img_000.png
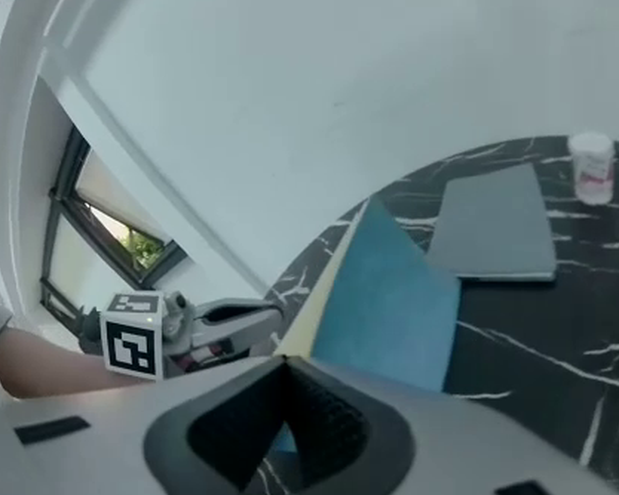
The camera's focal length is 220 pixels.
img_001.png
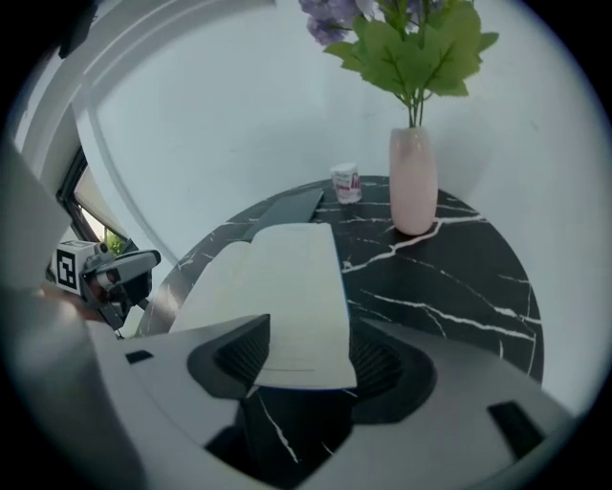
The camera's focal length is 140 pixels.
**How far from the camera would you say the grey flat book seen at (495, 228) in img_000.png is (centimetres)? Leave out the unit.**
24.7

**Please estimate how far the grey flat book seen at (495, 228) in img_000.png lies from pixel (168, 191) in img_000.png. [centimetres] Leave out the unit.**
77.5

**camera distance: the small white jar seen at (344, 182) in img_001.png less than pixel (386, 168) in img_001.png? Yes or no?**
Yes.

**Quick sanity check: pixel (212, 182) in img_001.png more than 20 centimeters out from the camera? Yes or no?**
Yes.

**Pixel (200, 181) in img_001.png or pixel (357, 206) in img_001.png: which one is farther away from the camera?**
pixel (200, 181) in img_001.png

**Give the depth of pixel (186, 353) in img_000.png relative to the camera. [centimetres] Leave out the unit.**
19.0

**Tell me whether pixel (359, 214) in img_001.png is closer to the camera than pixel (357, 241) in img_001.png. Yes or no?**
No.

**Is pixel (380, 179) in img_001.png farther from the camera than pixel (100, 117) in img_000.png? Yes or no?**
No.

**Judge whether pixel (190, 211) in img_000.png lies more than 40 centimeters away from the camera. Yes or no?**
Yes.

